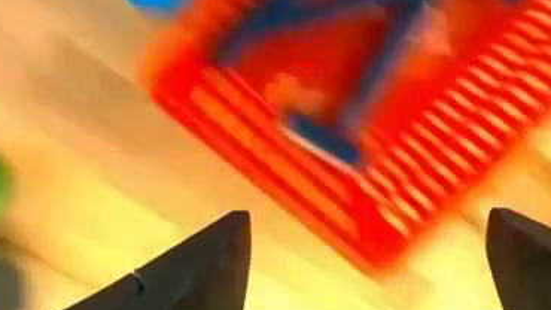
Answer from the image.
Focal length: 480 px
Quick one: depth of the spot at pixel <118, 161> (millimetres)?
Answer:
215mm
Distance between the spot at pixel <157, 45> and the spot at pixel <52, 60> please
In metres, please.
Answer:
0.040m
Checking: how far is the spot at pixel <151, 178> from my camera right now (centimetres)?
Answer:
21.8cm
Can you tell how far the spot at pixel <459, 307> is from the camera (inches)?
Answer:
10.2in
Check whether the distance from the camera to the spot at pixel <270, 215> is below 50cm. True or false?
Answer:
True
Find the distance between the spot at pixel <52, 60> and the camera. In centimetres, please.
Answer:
20.0cm
